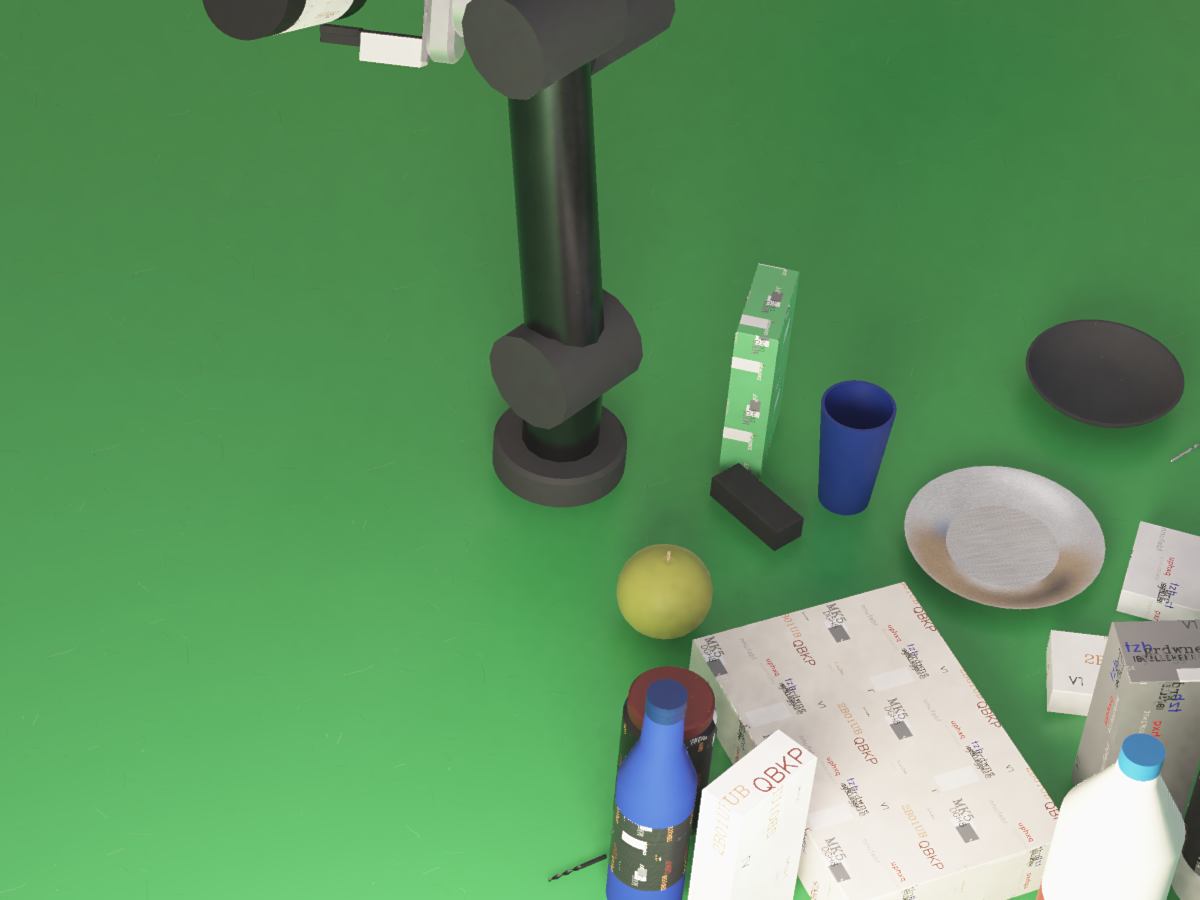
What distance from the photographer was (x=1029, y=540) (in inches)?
101.90

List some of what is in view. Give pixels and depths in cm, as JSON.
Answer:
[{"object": "cup", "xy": [852, 443], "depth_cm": 253.1}]

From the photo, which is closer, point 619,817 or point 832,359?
point 619,817

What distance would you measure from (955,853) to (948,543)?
1.296 feet

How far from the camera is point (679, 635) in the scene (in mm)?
2457

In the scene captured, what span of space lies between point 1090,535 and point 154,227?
939 millimetres

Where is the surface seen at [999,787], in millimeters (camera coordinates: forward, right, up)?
(2309, 313, -265)

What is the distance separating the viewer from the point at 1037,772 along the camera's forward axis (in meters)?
2.40

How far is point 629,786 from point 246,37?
0.69 meters

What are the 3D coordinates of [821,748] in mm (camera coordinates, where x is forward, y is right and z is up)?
(2327, 175, -236)

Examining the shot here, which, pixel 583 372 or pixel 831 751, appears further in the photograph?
pixel 583 372

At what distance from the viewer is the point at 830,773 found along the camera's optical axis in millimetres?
2309

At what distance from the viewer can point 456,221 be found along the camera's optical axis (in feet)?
9.40

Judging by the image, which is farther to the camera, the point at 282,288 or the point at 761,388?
the point at 282,288

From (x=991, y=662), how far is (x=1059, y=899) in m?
0.42

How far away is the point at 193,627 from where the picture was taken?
245.7 centimetres

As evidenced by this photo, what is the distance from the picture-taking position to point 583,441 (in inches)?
101.18

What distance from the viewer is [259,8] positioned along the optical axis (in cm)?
237.4
